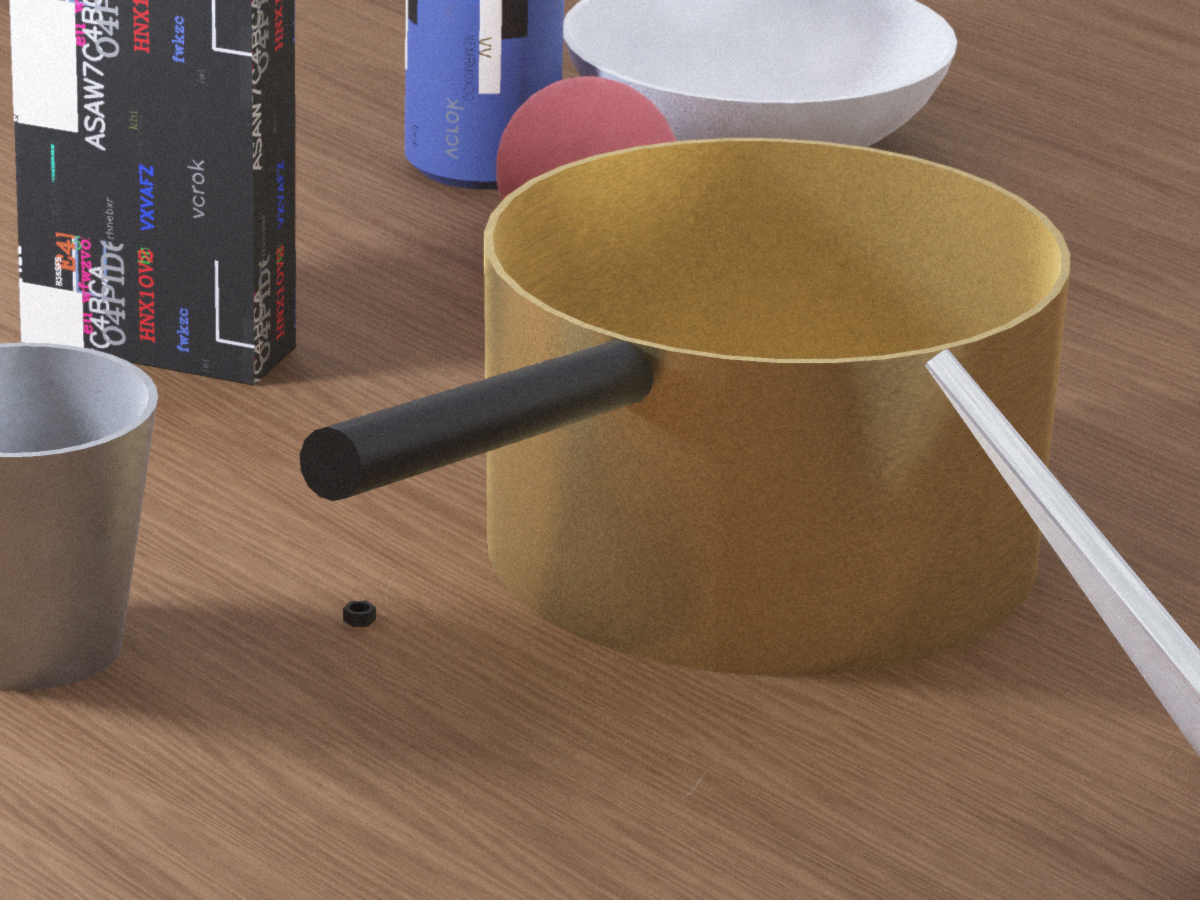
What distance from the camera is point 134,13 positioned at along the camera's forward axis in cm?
157.6

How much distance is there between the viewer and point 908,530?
1.410 metres

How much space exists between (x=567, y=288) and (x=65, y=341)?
0.724ft

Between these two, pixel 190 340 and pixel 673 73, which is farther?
pixel 673 73

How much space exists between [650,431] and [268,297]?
27.1 centimetres

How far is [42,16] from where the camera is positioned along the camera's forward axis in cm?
159.1

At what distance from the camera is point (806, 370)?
1374 mm

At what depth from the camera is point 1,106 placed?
6.177 feet

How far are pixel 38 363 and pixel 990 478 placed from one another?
12.57 inches

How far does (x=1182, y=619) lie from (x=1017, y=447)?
316 millimetres

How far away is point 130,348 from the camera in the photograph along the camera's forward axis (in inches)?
64.37

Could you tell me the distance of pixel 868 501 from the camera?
139.9 centimetres

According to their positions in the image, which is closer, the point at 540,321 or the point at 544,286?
the point at 540,321

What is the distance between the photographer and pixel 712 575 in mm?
1409

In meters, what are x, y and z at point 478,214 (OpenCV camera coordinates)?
(-0.051, -0.098, 1.784)

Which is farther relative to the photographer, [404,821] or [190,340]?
[190,340]

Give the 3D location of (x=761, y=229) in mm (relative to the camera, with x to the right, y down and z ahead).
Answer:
(59, -80, 1563)
